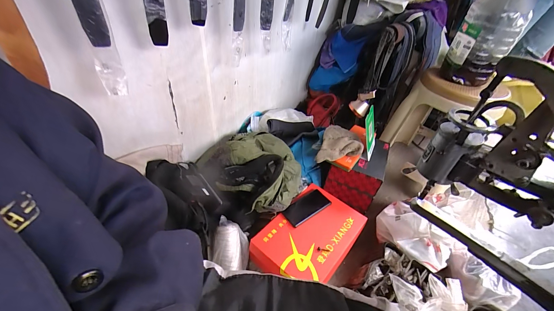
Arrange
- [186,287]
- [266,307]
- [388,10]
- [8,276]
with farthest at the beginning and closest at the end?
1. [388,10]
2. [266,307]
3. [186,287]
4. [8,276]

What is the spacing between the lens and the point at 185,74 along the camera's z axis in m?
0.629

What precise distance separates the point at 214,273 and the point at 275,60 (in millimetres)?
677

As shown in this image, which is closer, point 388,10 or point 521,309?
point 521,309

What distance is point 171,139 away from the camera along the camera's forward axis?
693mm

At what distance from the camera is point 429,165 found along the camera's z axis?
376 mm

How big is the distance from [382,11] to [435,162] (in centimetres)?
90.1

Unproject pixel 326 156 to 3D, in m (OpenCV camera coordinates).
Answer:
(0.146, 0.002, 0.734)

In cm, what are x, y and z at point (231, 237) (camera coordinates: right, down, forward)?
(-11.8, 21.1, 64.4)

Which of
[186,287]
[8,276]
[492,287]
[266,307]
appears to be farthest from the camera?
[492,287]

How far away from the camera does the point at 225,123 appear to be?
2.663ft

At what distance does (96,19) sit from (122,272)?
0.372m

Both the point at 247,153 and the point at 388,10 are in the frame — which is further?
the point at 388,10

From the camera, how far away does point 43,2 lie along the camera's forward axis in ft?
1.202

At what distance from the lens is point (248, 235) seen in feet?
2.285

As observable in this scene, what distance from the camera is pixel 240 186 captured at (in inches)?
26.94

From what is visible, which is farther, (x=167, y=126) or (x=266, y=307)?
(x=167, y=126)

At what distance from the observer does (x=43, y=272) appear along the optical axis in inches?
6.22

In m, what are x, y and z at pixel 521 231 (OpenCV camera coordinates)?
(0.846, 0.262, 0.866)

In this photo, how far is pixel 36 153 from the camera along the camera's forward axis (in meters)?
0.174

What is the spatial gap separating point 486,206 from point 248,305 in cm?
100.4

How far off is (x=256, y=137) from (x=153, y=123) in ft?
0.959

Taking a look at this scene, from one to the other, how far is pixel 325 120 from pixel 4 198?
0.962 metres
